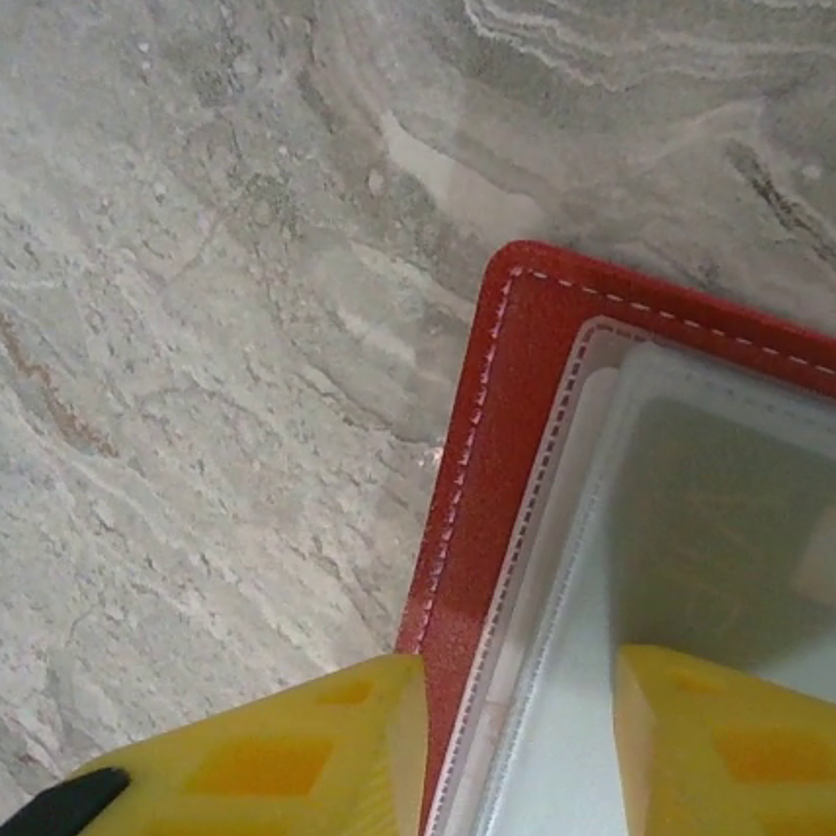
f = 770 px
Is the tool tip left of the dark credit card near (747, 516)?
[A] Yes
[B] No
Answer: A
